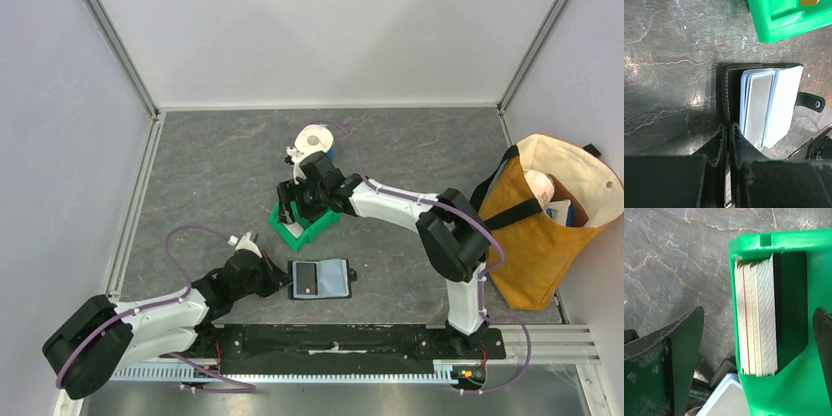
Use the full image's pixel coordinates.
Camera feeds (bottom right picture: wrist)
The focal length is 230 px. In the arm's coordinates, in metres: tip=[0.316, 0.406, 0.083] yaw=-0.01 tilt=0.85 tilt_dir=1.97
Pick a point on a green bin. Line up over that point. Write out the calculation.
Green bin: pixel (825, 240)
Where the gripper would land: (763, 307)
Error right in the image ~ 0.045 m
Error up in the image ~ 0.043 m
Image right, in the arm's axes = (cos(yaw), sin(yaw)) = (cos(-0.01), sin(-0.01)) = (1.000, -0.010)
Image up, in the arm's axes = (-sin(yaw), cos(yaw)) = (0.010, 1.000)
Move = error right * image right + error up * image up = 0.045 * (1.000, -0.010) + 0.043 * (0.010, 1.000) = (0.045, 0.043) m
New position = tip + move = (0.316, 0.406) + (0.045, 0.043) = (0.361, 0.449) m
Distance to move = sqrt(0.045**2 + 0.043**2) = 0.062 m
Already lined up (within 0.02 m)? 0.062 >= 0.02, so no
